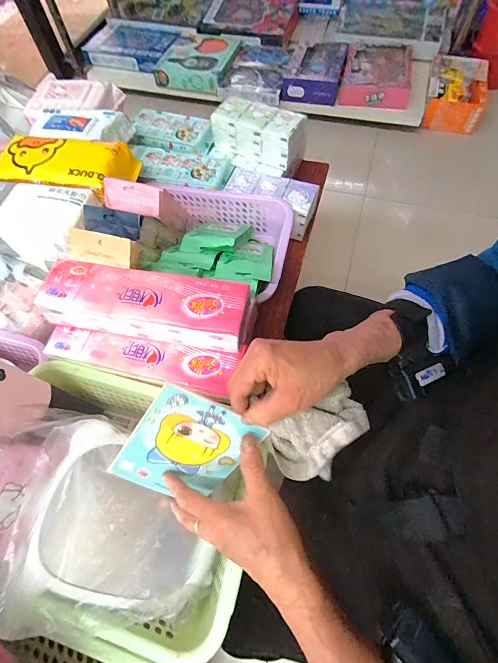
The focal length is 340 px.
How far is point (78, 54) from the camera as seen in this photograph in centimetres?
190.6

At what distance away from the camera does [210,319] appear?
1.295ft

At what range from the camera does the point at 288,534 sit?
0.875 feet

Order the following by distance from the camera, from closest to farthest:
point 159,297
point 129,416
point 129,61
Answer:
point 159,297
point 129,416
point 129,61

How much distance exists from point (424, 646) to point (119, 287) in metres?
0.451

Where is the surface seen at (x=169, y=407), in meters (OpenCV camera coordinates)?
(-0.072, 0.069, 0.300)

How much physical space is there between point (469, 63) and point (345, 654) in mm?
2110

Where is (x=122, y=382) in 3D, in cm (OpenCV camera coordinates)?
(-16.8, 6.8, 43.8)

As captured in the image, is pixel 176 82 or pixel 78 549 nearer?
pixel 78 549

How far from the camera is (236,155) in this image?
67.0cm

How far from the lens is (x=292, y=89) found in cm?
149.0

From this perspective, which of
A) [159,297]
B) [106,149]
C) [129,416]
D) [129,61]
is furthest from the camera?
[129,61]

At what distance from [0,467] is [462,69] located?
211.9cm

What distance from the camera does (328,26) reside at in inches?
72.18

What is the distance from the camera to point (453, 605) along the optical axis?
26.3 centimetres

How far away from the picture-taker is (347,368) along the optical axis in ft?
0.981

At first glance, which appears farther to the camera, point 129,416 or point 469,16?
point 469,16

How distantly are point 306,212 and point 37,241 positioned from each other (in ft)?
1.464

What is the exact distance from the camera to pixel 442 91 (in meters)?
1.414

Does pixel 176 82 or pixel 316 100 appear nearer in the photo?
pixel 316 100

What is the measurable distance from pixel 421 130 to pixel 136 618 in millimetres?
1798

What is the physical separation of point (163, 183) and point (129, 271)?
0.907 feet

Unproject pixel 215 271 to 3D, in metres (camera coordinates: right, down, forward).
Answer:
(-0.050, -0.088, 0.496)
